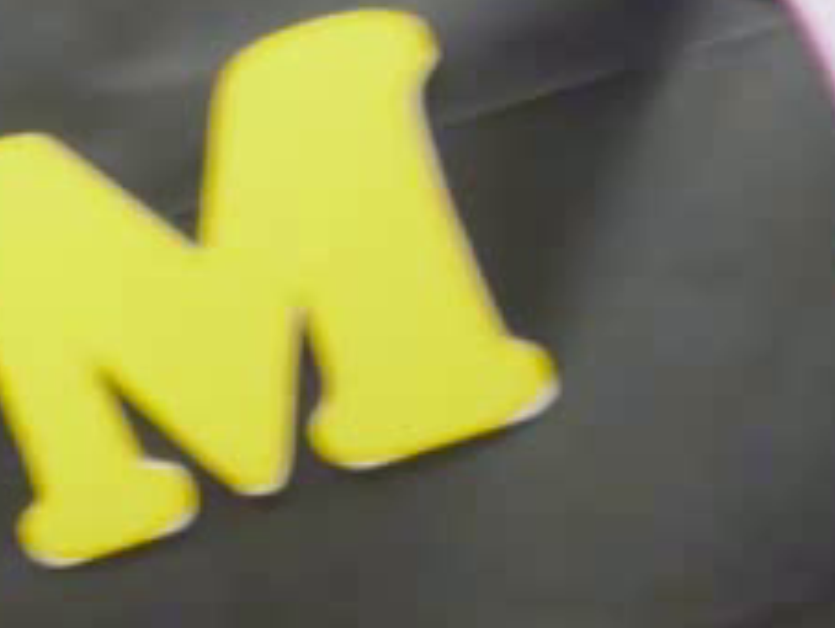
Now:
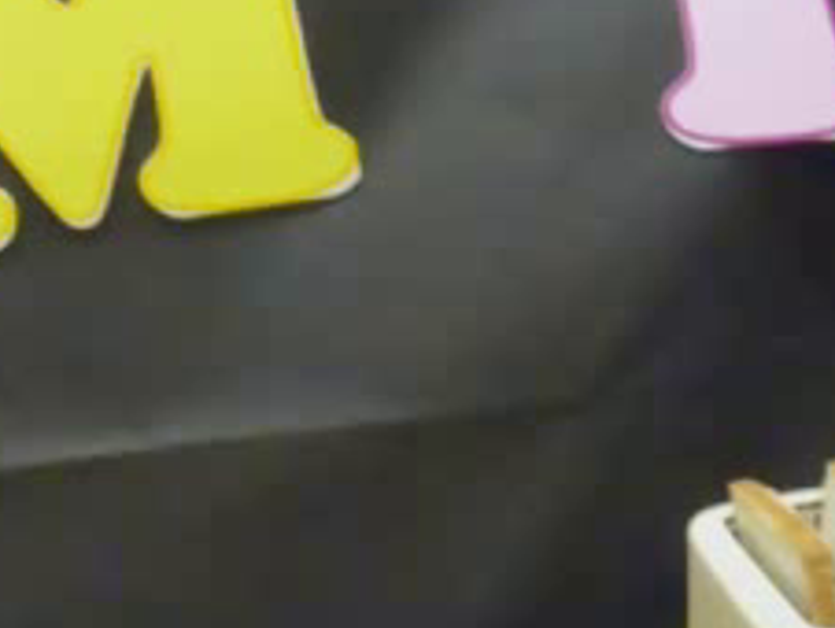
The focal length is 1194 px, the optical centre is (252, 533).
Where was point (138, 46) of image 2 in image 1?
[287, 285]
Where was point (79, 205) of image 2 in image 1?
[256, 470]
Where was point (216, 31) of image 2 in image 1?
[369, 255]
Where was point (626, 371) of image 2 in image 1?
out of view
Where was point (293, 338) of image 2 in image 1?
[523, 576]
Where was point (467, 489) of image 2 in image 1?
out of view
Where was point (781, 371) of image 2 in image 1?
out of view
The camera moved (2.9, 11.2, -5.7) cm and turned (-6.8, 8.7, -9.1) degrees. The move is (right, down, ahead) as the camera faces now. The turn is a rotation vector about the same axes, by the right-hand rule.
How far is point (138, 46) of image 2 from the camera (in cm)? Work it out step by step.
In image 1: (287, 285)
Lens distortion: too large to triangulate
Depth by eye ≈ 74.1 cm
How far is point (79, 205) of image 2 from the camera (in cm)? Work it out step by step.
In image 1: (256, 470)
Lens distortion: too large to triangulate
Depth by eye ≈ 78.0 cm
